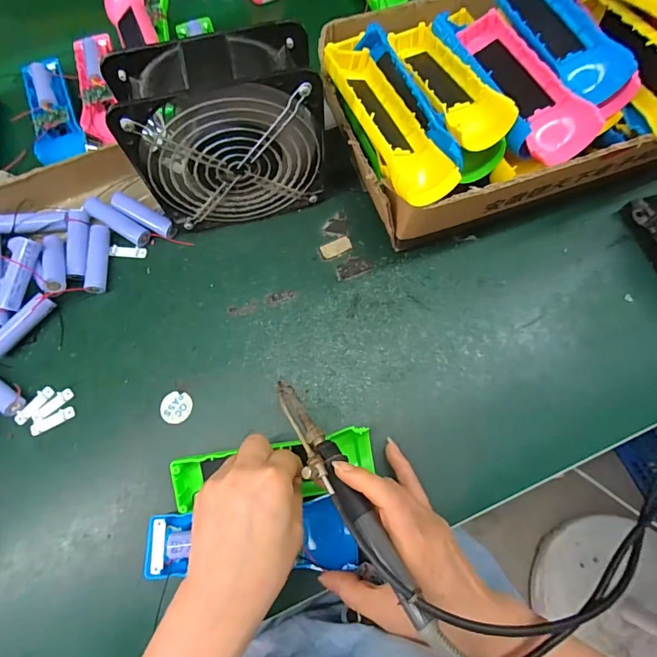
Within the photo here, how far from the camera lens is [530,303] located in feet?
1.228

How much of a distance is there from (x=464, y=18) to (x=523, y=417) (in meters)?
0.379

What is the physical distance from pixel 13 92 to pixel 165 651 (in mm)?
595

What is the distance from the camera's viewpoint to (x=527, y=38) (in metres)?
0.343

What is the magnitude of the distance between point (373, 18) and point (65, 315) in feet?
1.311

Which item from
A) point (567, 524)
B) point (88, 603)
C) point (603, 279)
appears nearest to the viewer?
point (88, 603)

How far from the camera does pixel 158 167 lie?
1.018 ft

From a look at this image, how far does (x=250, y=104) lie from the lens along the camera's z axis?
284 millimetres

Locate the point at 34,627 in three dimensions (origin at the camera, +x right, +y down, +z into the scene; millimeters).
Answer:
(-221, 225, 305)

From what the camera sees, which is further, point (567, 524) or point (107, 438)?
point (567, 524)

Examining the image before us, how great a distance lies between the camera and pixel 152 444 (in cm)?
34.3

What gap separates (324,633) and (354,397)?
0.170 meters

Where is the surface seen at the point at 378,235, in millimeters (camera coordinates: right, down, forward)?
(49, -91, 397)

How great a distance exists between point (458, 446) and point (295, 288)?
0.653ft

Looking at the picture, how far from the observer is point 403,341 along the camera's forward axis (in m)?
0.365

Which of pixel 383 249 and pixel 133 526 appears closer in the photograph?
pixel 133 526

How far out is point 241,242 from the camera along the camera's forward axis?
40.1 centimetres

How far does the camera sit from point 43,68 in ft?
1.492

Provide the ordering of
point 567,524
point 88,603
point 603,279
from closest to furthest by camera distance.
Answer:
point 88,603 < point 603,279 < point 567,524

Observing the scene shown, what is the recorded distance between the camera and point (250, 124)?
0.298 m

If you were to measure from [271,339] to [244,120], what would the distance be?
0.581ft

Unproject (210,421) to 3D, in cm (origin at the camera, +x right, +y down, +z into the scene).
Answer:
(-10.2, 8.0, 35.1)
